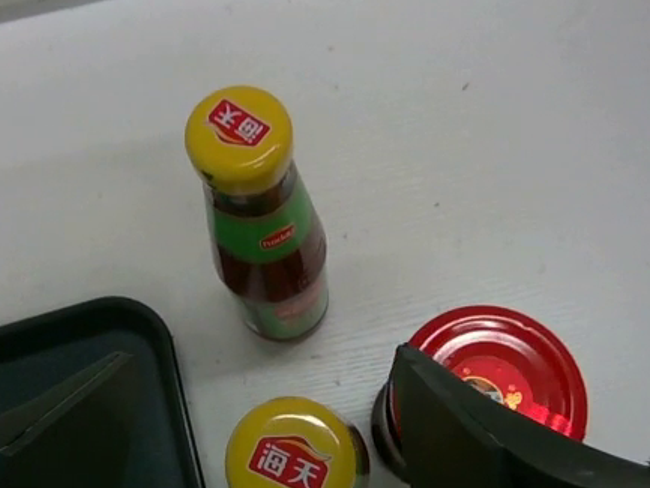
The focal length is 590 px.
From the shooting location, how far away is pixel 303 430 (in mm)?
146

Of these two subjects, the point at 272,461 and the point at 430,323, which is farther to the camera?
the point at 430,323

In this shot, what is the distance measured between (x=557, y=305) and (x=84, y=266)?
28.9 cm

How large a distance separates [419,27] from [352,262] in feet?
0.599

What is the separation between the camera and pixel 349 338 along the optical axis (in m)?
0.346

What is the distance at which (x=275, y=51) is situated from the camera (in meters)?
0.424

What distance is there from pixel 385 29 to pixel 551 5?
4.67 inches

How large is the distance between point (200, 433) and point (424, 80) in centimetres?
27.2

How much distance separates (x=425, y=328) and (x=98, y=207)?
0.254 metres

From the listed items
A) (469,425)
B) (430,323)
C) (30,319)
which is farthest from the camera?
(30,319)

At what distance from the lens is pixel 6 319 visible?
1.151 feet

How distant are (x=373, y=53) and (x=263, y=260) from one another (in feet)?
0.803

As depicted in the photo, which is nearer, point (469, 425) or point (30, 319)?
point (469, 425)

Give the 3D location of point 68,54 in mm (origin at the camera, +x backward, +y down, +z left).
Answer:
(-426, -138, 187)

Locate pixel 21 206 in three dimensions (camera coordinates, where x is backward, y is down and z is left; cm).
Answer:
(-38.0, -2.5, 20.1)

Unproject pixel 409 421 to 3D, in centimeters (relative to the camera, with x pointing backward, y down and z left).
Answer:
(-13.0, 3.9, -1.9)

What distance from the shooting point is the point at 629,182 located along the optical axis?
1.261 feet

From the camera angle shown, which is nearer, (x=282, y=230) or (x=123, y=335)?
(x=282, y=230)

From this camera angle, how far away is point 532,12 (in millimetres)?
435

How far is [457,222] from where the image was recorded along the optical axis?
0.374m

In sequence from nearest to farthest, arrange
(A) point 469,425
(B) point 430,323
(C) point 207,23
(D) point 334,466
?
(A) point 469,425 < (D) point 334,466 < (B) point 430,323 < (C) point 207,23

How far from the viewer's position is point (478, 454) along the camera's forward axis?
0.276 feet

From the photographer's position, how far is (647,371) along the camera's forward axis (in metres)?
0.339
